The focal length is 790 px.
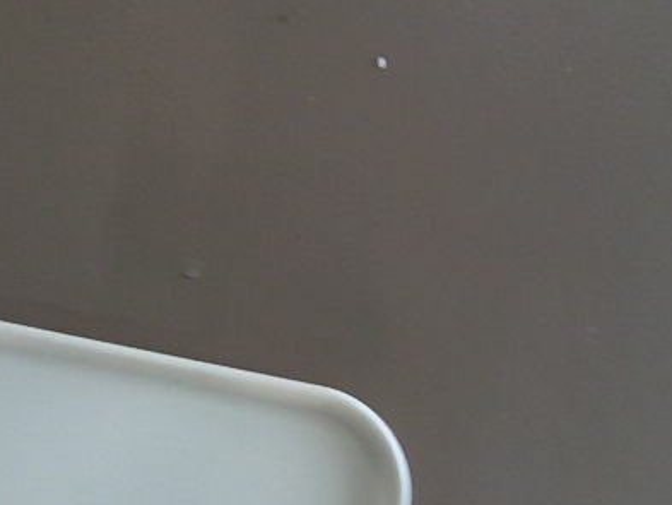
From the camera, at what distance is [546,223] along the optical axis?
26.8cm

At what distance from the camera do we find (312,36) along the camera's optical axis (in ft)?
0.90

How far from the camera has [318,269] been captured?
10.64 inches

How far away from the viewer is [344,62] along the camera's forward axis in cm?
27.3

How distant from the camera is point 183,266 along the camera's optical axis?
0.27 metres

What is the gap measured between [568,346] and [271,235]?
10.7cm

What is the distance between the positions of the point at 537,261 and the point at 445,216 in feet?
0.11

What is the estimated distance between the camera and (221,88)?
0.899 feet

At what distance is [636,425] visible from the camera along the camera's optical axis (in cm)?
26.4

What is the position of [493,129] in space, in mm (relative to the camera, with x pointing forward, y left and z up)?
(270, -53, 42)

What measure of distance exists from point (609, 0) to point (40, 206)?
0.684 feet

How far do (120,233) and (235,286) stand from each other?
0.04 m

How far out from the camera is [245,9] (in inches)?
10.81

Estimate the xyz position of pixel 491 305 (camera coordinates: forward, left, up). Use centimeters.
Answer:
(26.8, -5.2, -1.8)

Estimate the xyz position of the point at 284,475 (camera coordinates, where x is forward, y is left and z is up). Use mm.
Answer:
(267, 17, -75)

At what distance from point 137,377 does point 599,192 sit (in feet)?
0.55

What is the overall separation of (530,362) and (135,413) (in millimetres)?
135

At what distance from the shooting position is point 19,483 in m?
0.27
